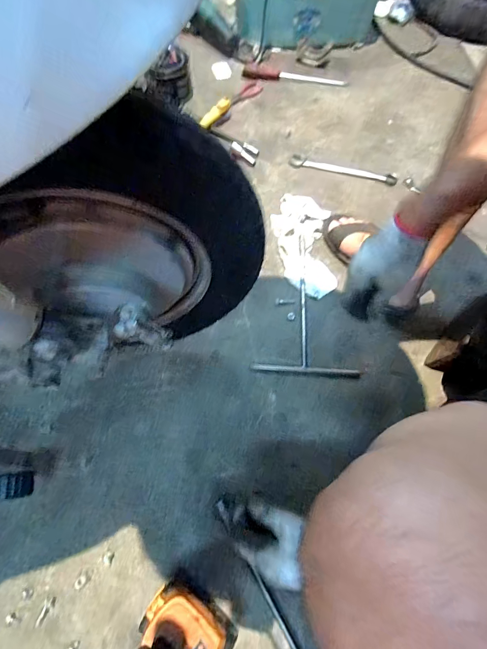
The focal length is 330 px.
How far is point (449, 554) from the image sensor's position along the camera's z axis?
0.415ft

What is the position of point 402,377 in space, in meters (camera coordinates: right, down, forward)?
(0.279, 0.093, 0.581)

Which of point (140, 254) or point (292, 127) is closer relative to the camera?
point (140, 254)

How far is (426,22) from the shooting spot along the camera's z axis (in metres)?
1.132

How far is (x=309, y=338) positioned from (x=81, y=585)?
506 millimetres

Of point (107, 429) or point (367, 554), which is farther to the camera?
point (107, 429)

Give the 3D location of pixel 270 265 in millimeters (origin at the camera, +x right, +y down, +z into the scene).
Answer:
(57, -126, 700)

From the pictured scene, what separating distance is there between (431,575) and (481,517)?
0.032 metres

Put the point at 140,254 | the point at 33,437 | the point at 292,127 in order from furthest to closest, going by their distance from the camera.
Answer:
the point at 292,127 > the point at 33,437 > the point at 140,254

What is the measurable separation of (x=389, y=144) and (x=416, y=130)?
9.4 cm

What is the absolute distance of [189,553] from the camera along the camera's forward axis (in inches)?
18.57

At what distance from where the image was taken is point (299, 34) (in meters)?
1.010

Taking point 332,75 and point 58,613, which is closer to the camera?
point 58,613

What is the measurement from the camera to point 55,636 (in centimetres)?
43.2

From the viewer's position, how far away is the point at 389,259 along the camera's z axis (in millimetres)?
381

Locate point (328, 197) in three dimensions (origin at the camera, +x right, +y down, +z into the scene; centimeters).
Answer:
(19.9, -29.7, 77.4)

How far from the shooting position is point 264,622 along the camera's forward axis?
44.2cm

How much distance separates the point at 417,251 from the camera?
366mm

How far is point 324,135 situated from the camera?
2.882 feet

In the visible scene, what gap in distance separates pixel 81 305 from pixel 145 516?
1.166 ft

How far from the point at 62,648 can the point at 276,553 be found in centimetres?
33.4

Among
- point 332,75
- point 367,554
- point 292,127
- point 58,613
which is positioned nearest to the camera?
point 367,554

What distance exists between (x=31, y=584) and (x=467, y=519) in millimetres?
578
